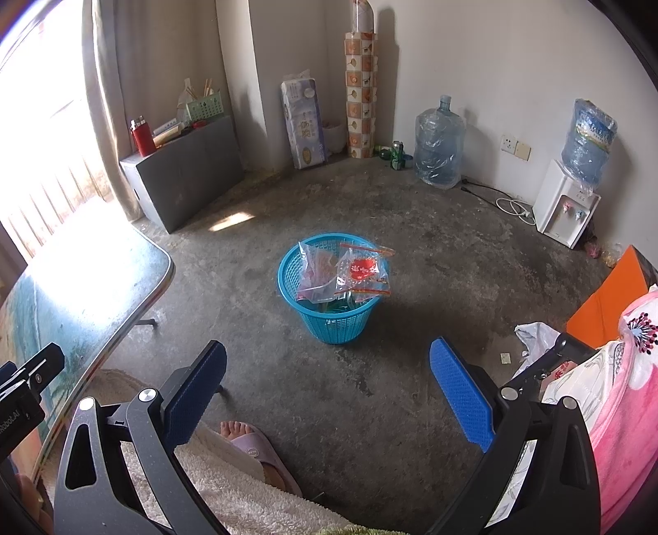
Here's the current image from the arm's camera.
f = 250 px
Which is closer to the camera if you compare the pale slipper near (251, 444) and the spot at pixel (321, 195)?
the pale slipper near (251, 444)
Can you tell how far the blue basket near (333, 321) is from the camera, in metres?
about 0.528 m
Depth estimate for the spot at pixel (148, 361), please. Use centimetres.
about 65.1 cm
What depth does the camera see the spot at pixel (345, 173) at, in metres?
about 1.310 m
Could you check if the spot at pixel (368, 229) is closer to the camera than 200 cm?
yes
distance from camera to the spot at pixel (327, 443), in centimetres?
about 50.8 cm
